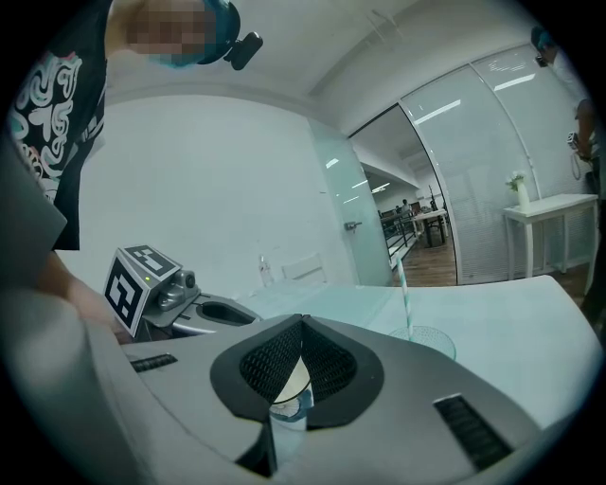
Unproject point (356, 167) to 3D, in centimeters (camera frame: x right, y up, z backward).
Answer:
(71.1, 98.7, -171.4)

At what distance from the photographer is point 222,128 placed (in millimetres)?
866

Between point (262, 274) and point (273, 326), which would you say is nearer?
point (273, 326)

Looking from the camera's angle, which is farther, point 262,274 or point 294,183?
point 294,183

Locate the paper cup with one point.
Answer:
[289, 403]

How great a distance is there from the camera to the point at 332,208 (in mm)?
1377

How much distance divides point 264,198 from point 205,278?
64.8 centimetres

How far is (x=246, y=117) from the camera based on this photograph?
1.001 metres

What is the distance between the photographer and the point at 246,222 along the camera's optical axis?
2.926ft

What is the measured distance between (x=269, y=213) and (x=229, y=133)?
2.442 ft

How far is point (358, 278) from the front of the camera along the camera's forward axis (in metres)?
1.286

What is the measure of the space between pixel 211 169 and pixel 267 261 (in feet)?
2.385

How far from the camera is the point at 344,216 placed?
4.373 feet

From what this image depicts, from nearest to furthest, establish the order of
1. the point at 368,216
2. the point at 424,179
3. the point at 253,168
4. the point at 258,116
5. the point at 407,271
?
the point at 253,168
the point at 258,116
the point at 368,216
the point at 407,271
the point at 424,179

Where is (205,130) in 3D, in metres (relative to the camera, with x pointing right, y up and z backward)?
(-0.728, 0.836, -0.791)

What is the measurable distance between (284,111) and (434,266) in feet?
9.636

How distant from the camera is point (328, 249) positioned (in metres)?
1.245

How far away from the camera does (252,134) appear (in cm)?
100.9

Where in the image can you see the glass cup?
(426, 339)
